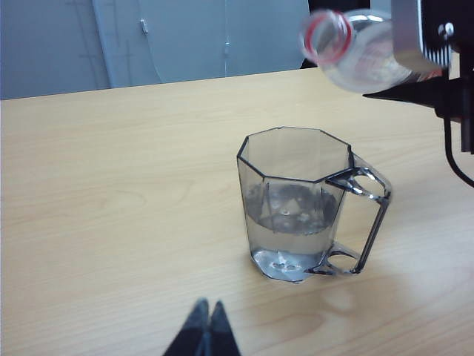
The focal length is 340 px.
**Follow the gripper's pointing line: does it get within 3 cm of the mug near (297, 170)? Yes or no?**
no

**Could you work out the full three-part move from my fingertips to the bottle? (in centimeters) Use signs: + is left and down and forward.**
-7.8, -4.9, 17.3

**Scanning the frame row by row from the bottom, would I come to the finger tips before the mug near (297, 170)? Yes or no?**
yes

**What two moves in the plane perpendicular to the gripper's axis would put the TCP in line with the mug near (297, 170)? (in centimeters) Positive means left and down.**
-5.2, 4.9

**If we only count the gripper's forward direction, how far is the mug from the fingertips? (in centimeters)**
18.0

